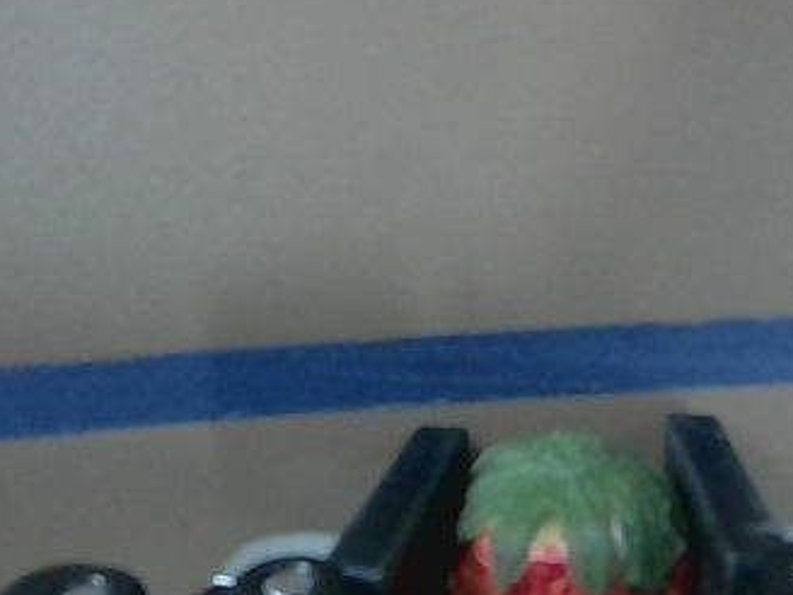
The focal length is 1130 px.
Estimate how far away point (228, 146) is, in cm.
13.8
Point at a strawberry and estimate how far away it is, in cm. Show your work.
Location: (569, 586)
Opposite edges: (450, 580), (690, 580)
Apparent span = 690 − 450 = 240 px
Actual span ≈ 2.8 cm
Depth = focal length × actual span / apparent span = 1130 × 2.8 / 240 = 13.2 cm
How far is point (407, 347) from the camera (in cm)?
14.6
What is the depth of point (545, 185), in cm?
14.3
